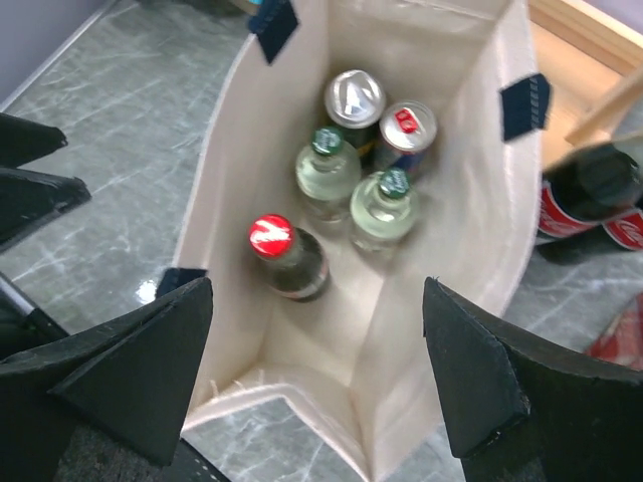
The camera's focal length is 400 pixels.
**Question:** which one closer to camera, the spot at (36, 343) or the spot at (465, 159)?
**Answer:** spot at (465, 159)

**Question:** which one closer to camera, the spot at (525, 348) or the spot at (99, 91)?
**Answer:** spot at (525, 348)

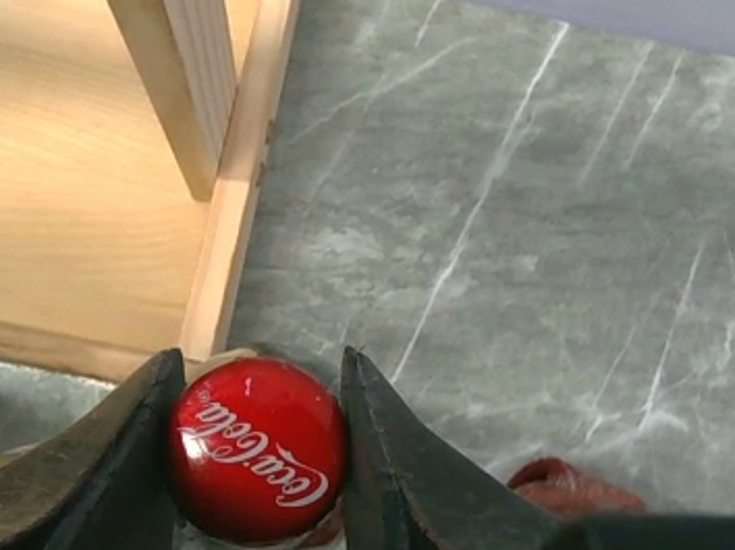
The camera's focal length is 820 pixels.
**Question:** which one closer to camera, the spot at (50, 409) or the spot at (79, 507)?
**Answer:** spot at (79, 507)

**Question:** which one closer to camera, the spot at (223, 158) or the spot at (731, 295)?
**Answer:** spot at (223, 158)

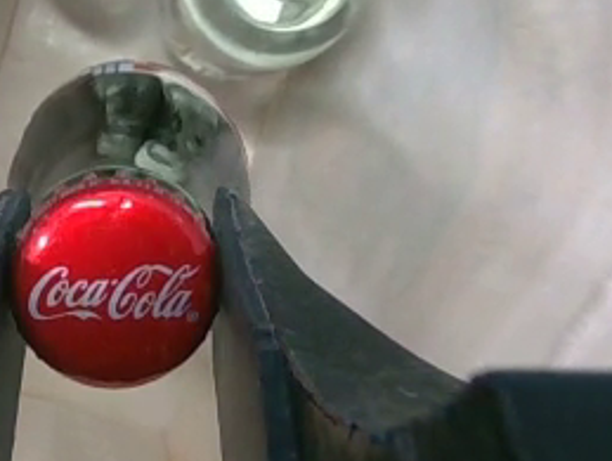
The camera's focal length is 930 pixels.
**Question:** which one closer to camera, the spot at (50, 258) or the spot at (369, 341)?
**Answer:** spot at (369, 341)

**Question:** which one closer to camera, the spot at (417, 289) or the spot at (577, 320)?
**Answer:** spot at (577, 320)

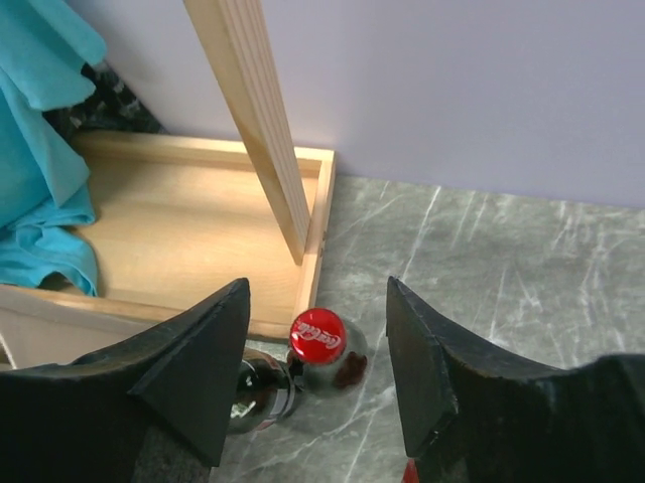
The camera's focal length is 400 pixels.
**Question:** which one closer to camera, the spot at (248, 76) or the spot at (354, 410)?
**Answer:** spot at (248, 76)

